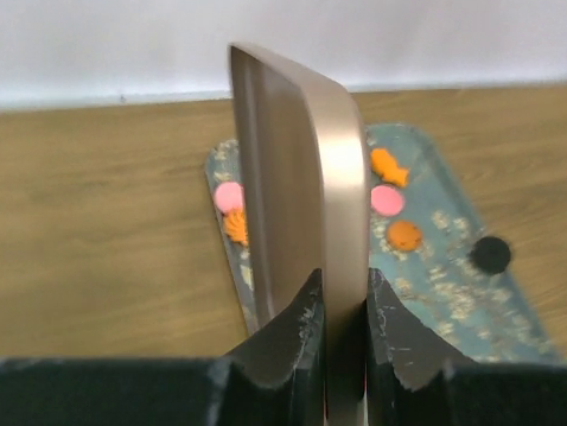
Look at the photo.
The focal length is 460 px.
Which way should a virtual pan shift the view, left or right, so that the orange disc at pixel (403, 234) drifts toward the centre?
Right

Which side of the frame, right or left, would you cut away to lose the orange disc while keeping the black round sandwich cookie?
Left

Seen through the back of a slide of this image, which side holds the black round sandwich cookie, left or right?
Left

